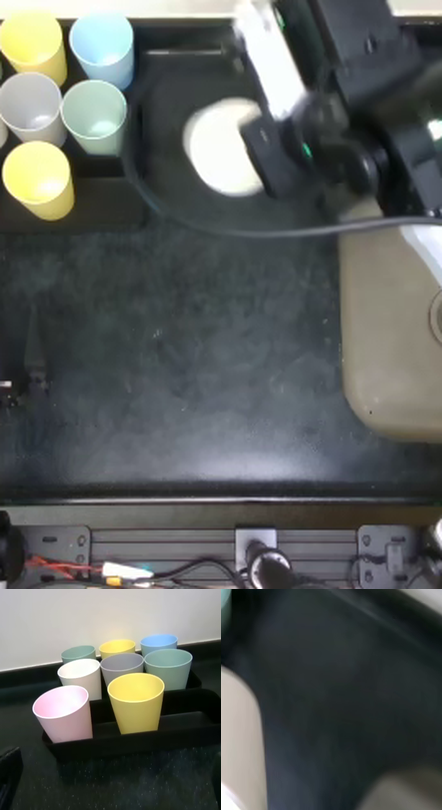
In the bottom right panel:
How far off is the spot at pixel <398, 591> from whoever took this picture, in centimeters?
about 37.7 centimeters
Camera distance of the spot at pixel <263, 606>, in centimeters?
about 40.0 centimeters
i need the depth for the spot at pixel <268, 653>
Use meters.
about 0.399 meters
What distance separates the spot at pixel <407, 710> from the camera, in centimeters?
about 40.7 centimeters
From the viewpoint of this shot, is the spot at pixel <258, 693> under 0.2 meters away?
no
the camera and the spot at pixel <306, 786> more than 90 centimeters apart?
no
